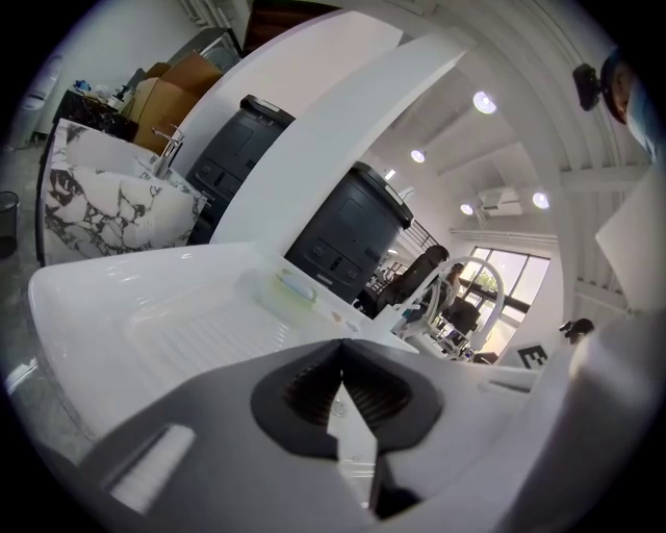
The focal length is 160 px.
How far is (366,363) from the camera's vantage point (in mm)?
78

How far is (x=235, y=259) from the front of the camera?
0.978ft

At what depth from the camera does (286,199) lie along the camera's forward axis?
42.3 centimetres

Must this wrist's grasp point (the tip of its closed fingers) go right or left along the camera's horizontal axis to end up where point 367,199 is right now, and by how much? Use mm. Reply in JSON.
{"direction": "right", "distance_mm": 153}

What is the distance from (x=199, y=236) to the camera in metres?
0.714

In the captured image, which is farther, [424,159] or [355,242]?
[424,159]

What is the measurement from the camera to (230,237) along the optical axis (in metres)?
0.431

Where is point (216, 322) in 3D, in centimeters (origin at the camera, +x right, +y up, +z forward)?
(-17.6, -8.5, 19.4)

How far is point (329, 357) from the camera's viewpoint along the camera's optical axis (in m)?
0.085

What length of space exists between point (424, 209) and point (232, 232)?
6.297m

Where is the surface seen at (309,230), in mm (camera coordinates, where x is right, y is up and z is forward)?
(-120, 163, 719)

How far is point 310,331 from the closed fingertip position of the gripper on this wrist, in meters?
0.280

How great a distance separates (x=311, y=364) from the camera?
72mm

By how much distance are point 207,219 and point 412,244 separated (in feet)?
20.006

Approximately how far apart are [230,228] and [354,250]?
0.563 metres

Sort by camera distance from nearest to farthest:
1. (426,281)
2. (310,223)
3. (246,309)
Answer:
(246,309) → (426,281) → (310,223)

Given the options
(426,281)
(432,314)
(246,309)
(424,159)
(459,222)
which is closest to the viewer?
(246,309)

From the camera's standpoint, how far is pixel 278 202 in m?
0.423

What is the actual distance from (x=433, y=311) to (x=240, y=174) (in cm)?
146.7

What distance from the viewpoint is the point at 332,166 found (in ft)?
1.354

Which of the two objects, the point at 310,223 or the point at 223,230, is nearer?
the point at 223,230

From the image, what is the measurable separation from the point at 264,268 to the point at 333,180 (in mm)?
384

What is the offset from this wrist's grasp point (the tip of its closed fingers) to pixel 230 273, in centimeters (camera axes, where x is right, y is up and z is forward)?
(-21.0, 3.8, 16.1)

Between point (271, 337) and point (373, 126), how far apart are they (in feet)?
2.088

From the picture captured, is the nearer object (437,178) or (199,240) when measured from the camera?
(199,240)

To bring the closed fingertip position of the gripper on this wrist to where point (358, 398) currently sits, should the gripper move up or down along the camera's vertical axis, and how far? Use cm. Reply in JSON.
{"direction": "down", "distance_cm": 3.5}

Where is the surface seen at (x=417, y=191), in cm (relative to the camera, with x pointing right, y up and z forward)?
(295.8, 267.0, 495.2)
